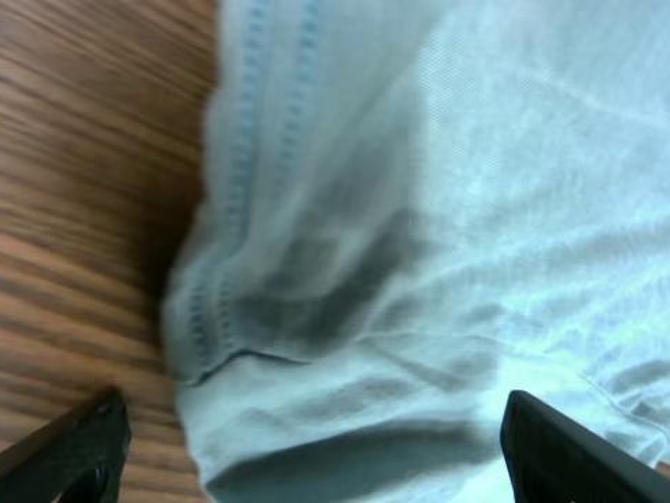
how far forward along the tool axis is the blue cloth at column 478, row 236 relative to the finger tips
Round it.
0.04 meters
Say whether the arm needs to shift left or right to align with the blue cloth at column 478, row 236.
right
